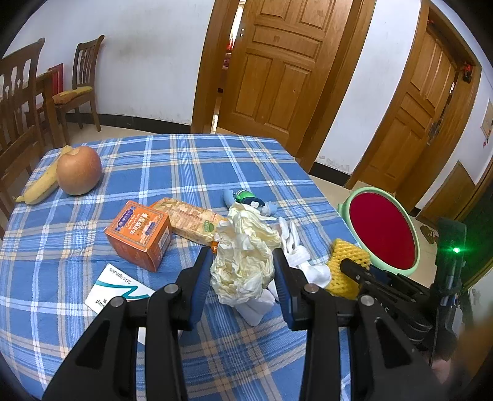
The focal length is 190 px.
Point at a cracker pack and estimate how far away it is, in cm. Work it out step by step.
Location: (191, 219)
Opposite edges: (178, 235), (191, 204)
Size in pixels = √((191 - 178)² + (235 - 204)²) = 34 px
Real size ≈ 3.8 cm
Depth = focal length · real size / size in pixels = 190 · 3.8 / 34 = 21.2 cm
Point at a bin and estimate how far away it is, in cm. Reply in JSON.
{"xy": [382, 228], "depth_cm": 44.7}
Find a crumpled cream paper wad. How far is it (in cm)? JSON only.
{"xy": [243, 247], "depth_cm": 10.2}
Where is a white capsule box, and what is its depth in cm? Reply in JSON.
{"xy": [119, 290], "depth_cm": 12.5}
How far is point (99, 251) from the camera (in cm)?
15.8
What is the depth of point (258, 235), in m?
0.11
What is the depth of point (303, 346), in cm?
14.2
